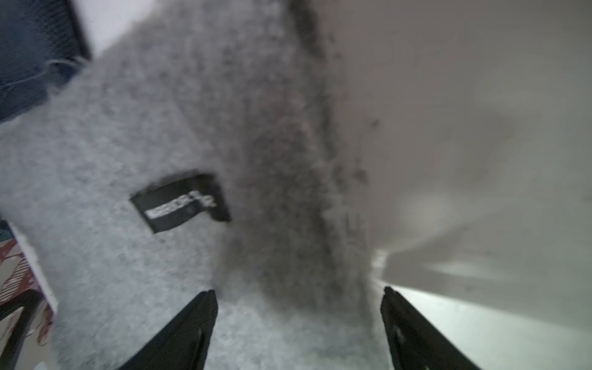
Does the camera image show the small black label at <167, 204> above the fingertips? Yes.
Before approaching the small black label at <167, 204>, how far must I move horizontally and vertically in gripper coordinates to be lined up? It's 5.7cm left and 3.9cm up.
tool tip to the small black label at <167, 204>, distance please 7.1cm, roughly.
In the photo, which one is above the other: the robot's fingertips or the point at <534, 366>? The robot's fingertips appear above the point at <534, 366> in the photo.
